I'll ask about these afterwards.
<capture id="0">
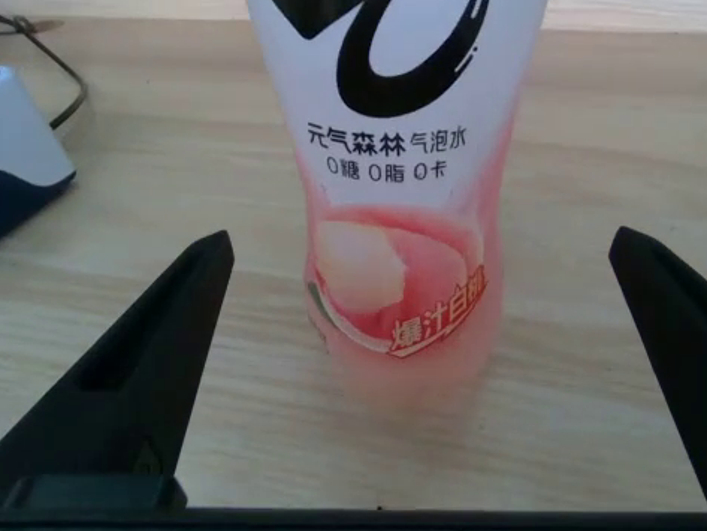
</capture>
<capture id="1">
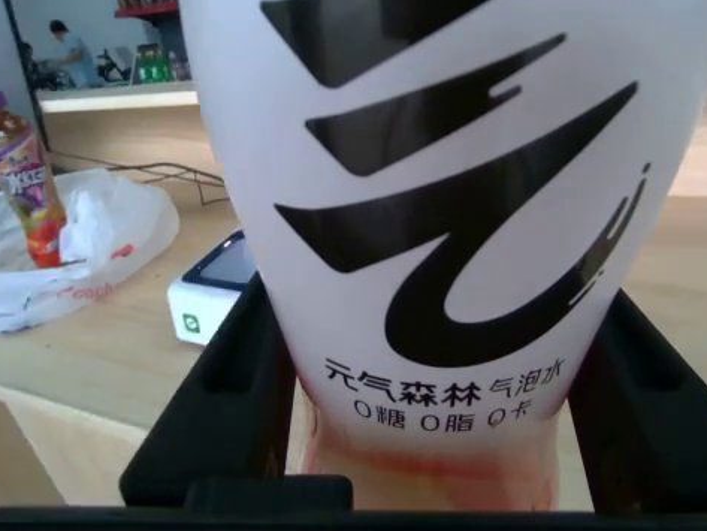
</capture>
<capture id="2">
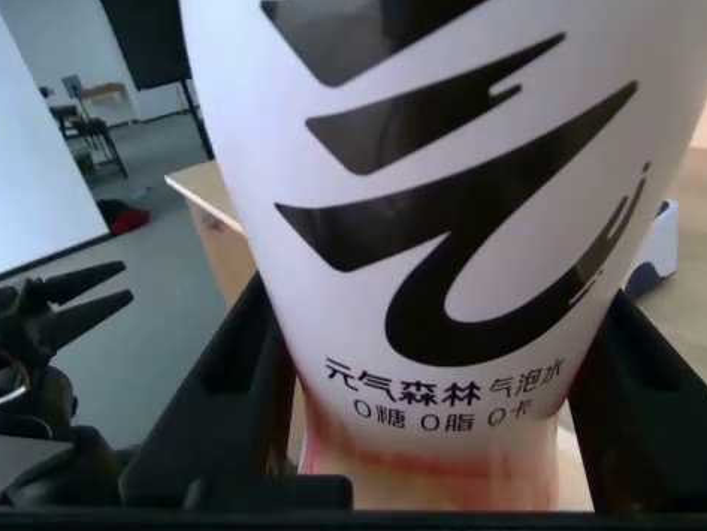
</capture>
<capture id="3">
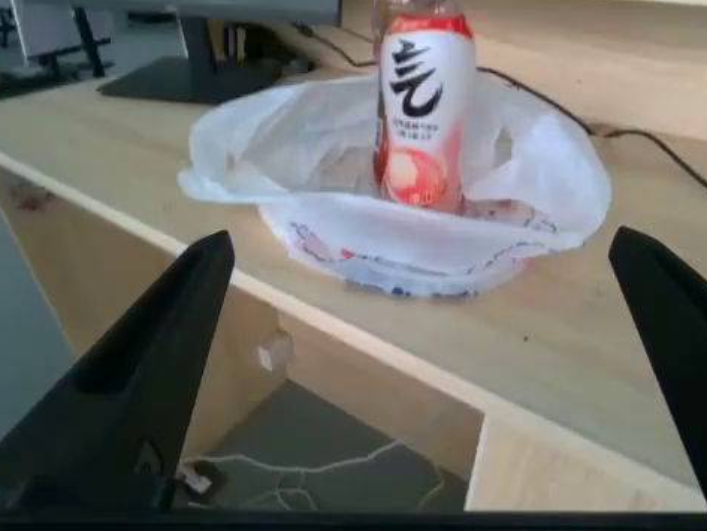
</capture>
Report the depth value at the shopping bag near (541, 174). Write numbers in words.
thirty-five centimetres
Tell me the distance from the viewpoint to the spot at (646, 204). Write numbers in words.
forty-four centimetres
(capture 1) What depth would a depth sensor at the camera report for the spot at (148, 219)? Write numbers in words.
fifty-eight centimetres
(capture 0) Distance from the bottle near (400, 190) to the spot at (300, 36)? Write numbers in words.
four centimetres
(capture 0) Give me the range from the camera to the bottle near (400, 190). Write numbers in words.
ten centimetres
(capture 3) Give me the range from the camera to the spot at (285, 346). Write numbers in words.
one hundred thirty-eight centimetres
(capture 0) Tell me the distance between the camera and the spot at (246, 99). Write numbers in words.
thirty-seven centimetres
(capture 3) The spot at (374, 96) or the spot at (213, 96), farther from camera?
the spot at (213, 96)
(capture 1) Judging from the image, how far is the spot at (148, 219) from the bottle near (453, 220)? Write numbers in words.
fifty-eight centimetres
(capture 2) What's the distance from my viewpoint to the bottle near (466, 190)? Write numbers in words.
five centimetres
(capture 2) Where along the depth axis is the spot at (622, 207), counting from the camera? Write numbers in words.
six centimetres
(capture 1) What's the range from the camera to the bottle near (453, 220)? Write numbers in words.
six centimetres
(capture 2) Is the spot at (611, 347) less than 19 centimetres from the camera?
yep
